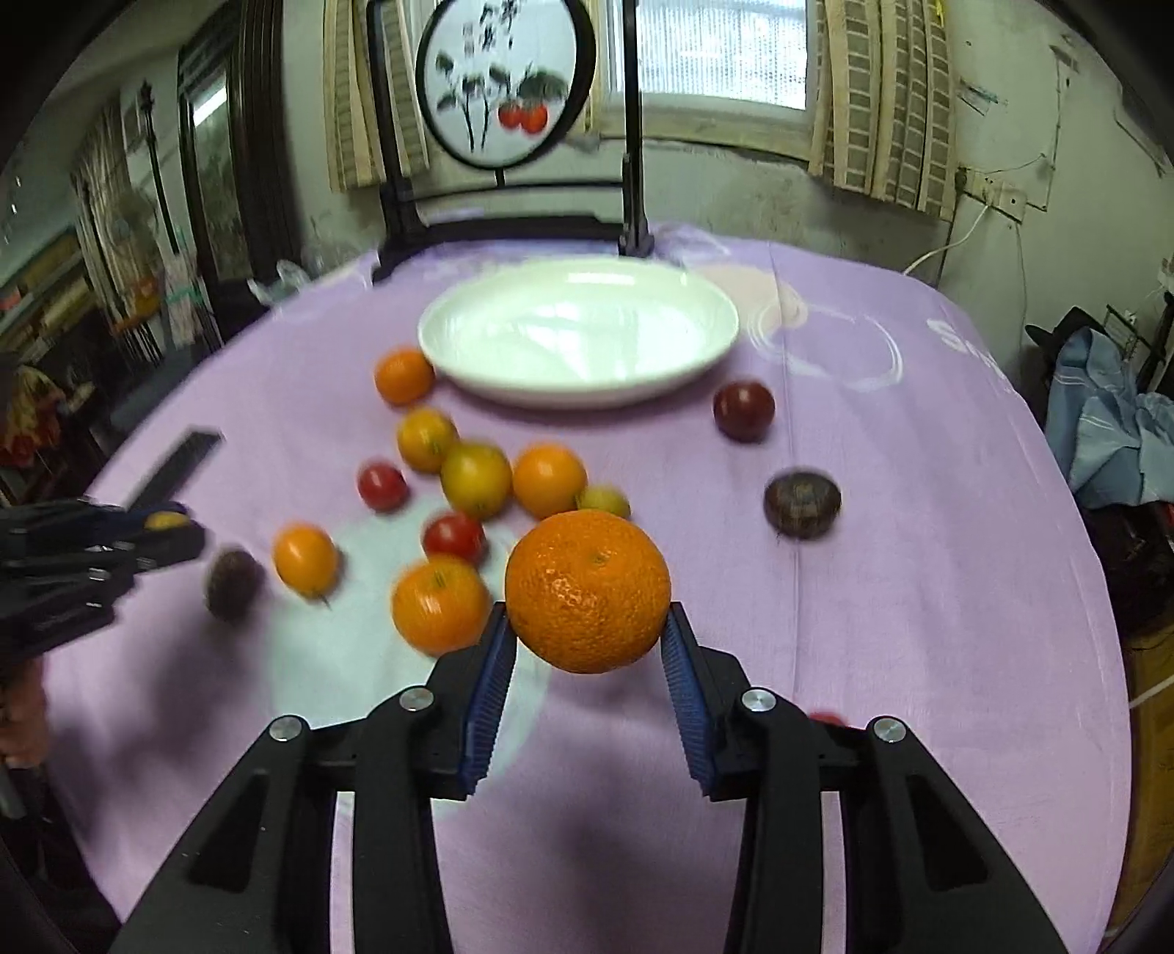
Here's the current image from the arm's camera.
The estimated width of the large dimpled orange tangerine located at (589, 591) is 4.4cm.
The distance from the camera to the large dimpled orange tangerine located at (589, 591) is 10.8cm.
